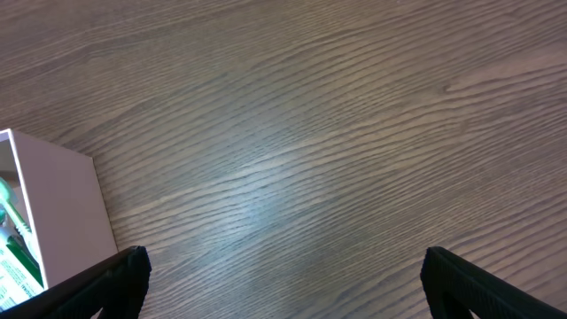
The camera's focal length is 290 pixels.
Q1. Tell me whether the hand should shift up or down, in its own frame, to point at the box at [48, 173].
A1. down

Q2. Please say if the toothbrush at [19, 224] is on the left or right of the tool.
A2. left

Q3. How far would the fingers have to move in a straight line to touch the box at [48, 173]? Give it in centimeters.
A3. 25.5 cm

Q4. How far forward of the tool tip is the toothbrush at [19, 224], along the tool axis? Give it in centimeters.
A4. 14.5 cm

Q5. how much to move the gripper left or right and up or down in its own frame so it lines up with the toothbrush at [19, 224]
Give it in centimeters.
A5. 24.9 cm left, 9.8 cm down

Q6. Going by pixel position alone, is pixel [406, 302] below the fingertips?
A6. yes

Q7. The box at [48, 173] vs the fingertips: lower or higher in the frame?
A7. higher

